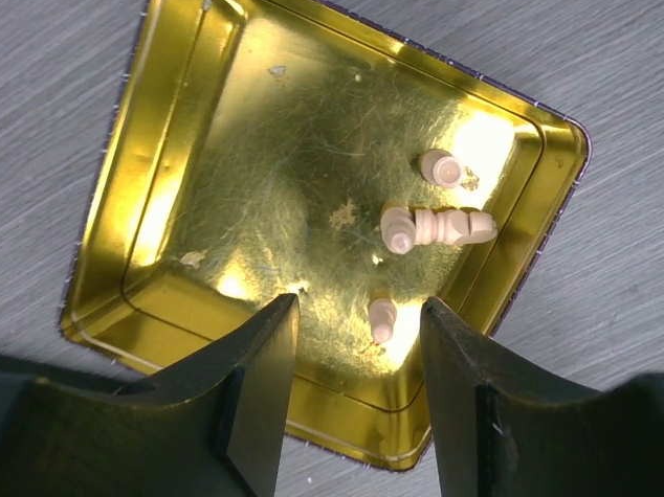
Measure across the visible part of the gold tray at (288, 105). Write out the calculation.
Physical size: about 17.0 cm
Edges: (111, 134), (509, 302)
Apparent size = sqrt((509 - 111)^2 + (302 - 134)^2) = 432 px
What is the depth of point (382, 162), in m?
0.22
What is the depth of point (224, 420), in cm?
7.3
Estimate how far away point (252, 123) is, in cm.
21.5
